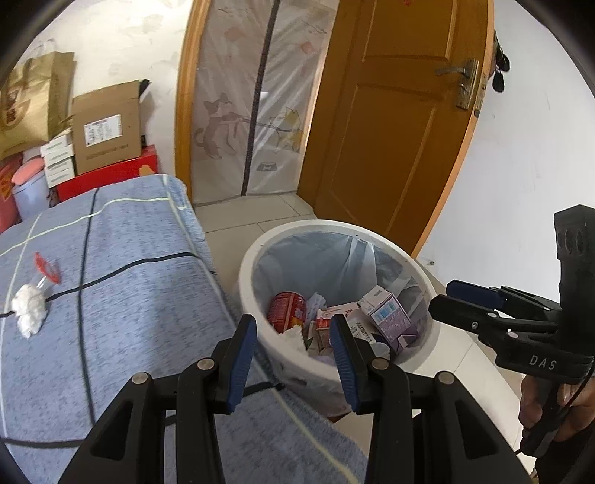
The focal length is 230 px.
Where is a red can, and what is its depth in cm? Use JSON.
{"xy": [288, 306], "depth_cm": 29.4}
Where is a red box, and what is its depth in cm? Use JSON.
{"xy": [143, 165], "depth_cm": 59.3}
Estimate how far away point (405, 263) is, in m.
0.301
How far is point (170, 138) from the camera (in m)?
0.710
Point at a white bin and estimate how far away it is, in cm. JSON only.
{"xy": [306, 257], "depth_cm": 33.9}
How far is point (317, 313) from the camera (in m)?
0.330
